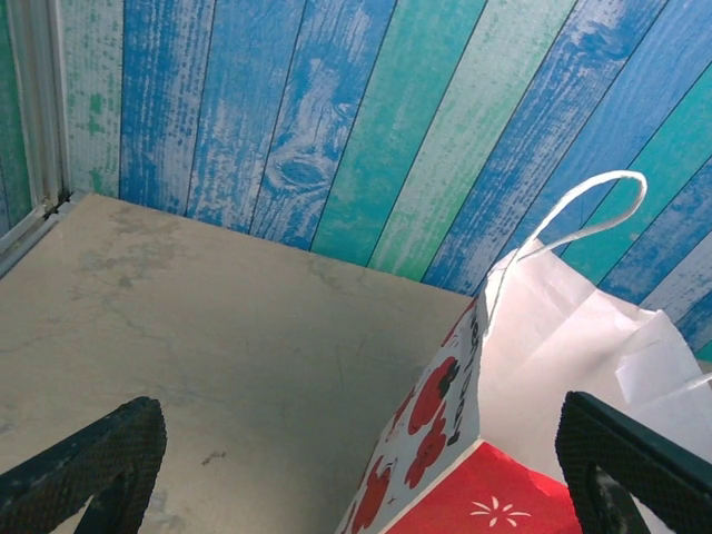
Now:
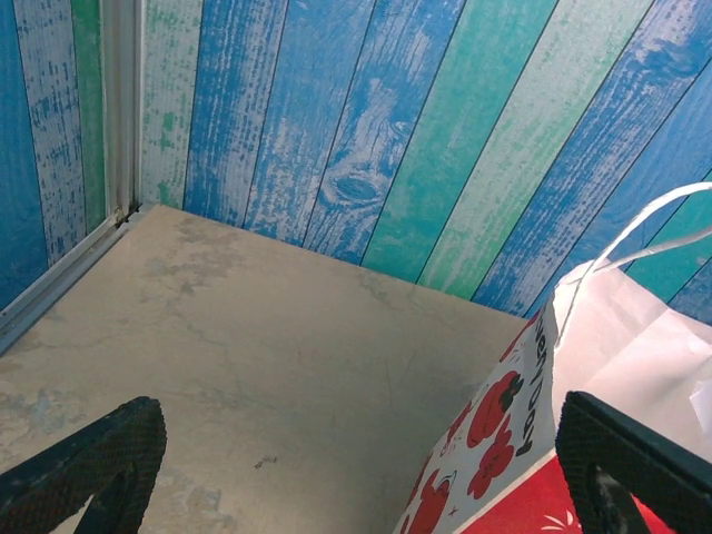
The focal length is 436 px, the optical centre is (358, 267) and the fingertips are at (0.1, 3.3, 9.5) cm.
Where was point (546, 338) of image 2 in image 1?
[478, 326]
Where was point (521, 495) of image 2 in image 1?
[450, 484]
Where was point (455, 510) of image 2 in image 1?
[393, 498]
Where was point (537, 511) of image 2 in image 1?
[466, 498]
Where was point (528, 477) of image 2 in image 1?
[457, 467]
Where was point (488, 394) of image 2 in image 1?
[429, 380]
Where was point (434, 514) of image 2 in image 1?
[376, 502]
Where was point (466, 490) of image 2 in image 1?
[404, 478]
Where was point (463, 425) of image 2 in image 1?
[406, 411]
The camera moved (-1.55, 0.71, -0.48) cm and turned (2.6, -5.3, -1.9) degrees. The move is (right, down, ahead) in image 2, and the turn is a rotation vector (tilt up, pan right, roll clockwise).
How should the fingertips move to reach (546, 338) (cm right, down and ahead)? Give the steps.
Same point in image 1: (478, 326)
Lens distortion: small
Corrected for the turn = (478, 326) rotated by (-2.6, 5.3, 1.9) degrees = (521, 353)
Disparity in x = 521 - 546 = -25 px
Pixels from centre = 521 - 358 = 163 px
Depth = (focal length · move right - pixels from centre · move ahead) / disparity = (436 · (-1.55) - 163 · (-0.48)) / (-25) = (-675.8 - (-78.24)) / (-25) = -597.56 / (-25) = 23.9 cm
Right of the camera = (x - centre x) · depth / focal length = (546 - 358) · 23.9 / 436 = 10.3 cm
Down from the camera = (y - centre y) · depth / focal length = (338 - 267) · 23.9 / 436 = 3.9 cm
Offset = (right, down, depth) - fingertips = (10.3, 3.9, 23.9) - (0.1, 3.3, 9.5) = (10.2, 0.6, 14.4) cm
Between the fingers? no
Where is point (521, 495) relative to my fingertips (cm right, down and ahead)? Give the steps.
Same point in image 1: (450, 484)
Lens distortion: small
Corrected for the turn = (450, 484) rotated by (-2.6, 5.3, 1.9) degrees = (488, 519)
Disparity in x = 488 - 521 = -33 px
Pixels from centre = 488 - 358 = 130 px
Depth = (focal length · move right - pixels from centre · move ahead) / disparity = (436 · (-1.55) - 130 · (-0.48)) / (-33) = (-675.8 - (-62.4)) / (-33) = -613.4 / (-33) = 18.6 cm
Right of the camera ≈ 7.1 cm
Down from the camera ≈ 9.9 cm
Offset = (right, down, depth) - fingertips = (7.1, 9.9, 18.6) - (0.1, 3.3, 9.5) = (7.0, 6.6, 9.1) cm
Between the fingers? no
